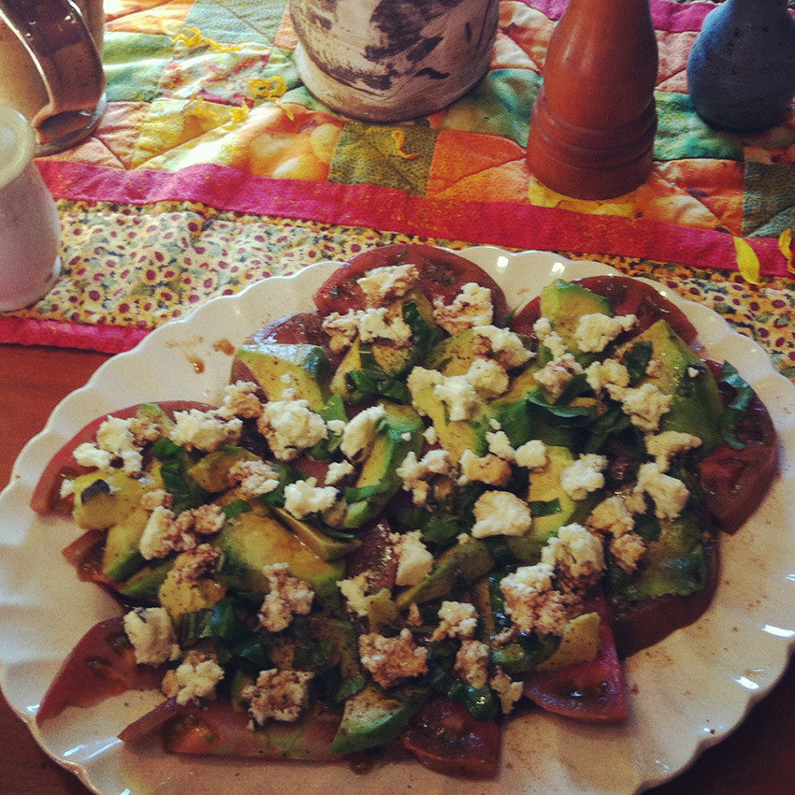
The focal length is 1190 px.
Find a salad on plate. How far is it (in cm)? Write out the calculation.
Pixel: (408, 519)
Edges: (43, 699), (767, 412)
Size in pixels = sqrt((767 - 43)^2 + (699 - 412)^2) = 779 px
Real size: about 29.4 cm
Distance from the camera = focal length * real size / size in pixels = 1190 * 29.4 / 779 = 44.9 cm
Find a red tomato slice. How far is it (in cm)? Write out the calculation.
Pixel: (430, 271)
Edges: (322, 284), (490, 277)
Size in pixels = sqrt((490 - 322)^2 + (284 - 277)^2) = 168 px
Real size: about 7.4 cm
Distance from the camera = focal length * real size / size in pixels = 1190 * 7.4 / 168 = 52.4 cm
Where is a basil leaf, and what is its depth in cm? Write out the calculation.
Pixel: (178, 475)
Edges: (162, 438), (193, 507)
Size in pixels = sqrt((193 - 162)^2 + (507 - 438)^2) = 76 px
Real size: about 2.9 cm
Distance from the camera = focal length * real size / size in pixels = 1190 * 2.9 / 76 = 45.4 cm
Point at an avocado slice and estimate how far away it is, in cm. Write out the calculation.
Pixel: (684, 386)
Edges: (655, 323), (713, 449)
Size in pixels = sqrt((713 - 655)^2 + (449 - 323)^2) = 139 px
Real size: about 5.4 cm
Distance from the camera = focal length * real size / size in pixels = 1190 * 5.4 / 139 = 46.2 cm
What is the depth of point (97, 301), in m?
0.595
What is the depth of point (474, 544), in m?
0.444
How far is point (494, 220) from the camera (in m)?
0.620
